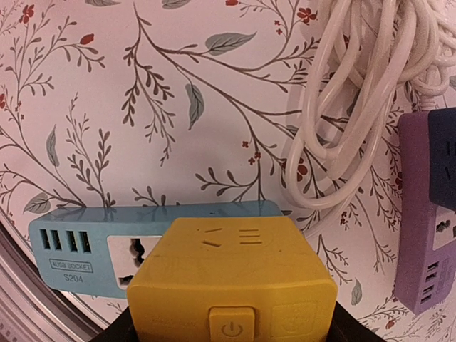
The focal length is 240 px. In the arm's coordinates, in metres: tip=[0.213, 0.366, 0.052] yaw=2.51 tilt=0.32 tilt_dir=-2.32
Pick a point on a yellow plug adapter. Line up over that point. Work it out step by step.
Yellow plug adapter: pixel (231, 279)
Spot straight below the gripper: (227, 243)
Offset right in the image ≈ -0.001 m
Offset up in the image ≈ 0.027 m (measured parallel to the ground, though from here the point appears below the landing spot)
Image right, in the arm's axes = (cos(yaw), sin(yaw)) = (cos(2.51), sin(2.51)) = (-0.807, 0.590)
Image up, in the arm's axes = (-sin(yaw), cos(yaw)) = (-0.590, -0.807)
Move = offset right * image right + offset up * image up = -0.001 * (-0.807, 0.590) + 0.027 * (-0.590, -0.807) = (-0.015, -0.022) m
New position = tip + move = (0.213, 0.366) + (-0.015, -0.022) = (0.198, 0.344) m
Length of the move = sqrt((-0.015)^2 + (-0.022)^2) = 0.027 m
Lined up before the move (within 0.02 m)? 0.027 >= 0.02, so no
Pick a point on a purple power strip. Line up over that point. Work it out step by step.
Purple power strip: pixel (426, 260)
Spot straight below the gripper: (227, 243)
Offset right in the image ≈ 0.140 m
Offset up in the image ≈ -0.018 m
Image right, in the arm's axes = (cos(yaw), sin(yaw)) = (cos(2.51), sin(2.51)) = (-0.807, 0.590)
Image up, in the arm's axes = (-sin(yaw), cos(yaw)) = (-0.590, -0.807)
Move = offset right * image right + offset up * image up = 0.140 * (-0.807, 0.590) + (-0.018) * (-0.590, -0.807) = (-0.102, 0.097) m
New position = tip + move = (0.213, 0.366) + (-0.102, 0.097) = (0.111, 0.463) m
Length of the move = sqrt((-0.102)^2 + 0.097^2) = 0.141 m
Lined up before the move (within 0.02 m)? 0.141 >= 0.02, so no
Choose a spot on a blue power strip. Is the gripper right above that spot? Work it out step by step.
Blue power strip: pixel (70, 236)
Spot straight below the gripper: (227, 243)
Offset right in the image ≈ -0.092 m
Offset up in the image ≈ 0.013 m
Image right, in the arm's axes = (cos(yaw), sin(yaw)) = (cos(2.51), sin(2.51)) = (-0.807, 0.590)
Image up, in the arm's axes = (-sin(yaw), cos(yaw)) = (-0.590, -0.807)
Move = offset right * image right + offset up * image up = -0.092 * (-0.807, 0.590) + 0.013 * (-0.590, -0.807) = (0.067, -0.065) m
New position = tip + move = (0.213, 0.366) + (0.067, -0.065) = (0.280, 0.301) m
Length of the move = sqrt(0.067^2 + (-0.065)^2) = 0.093 m
Lined up (within 0.02 m)? 0.093 >= 0.02, so no
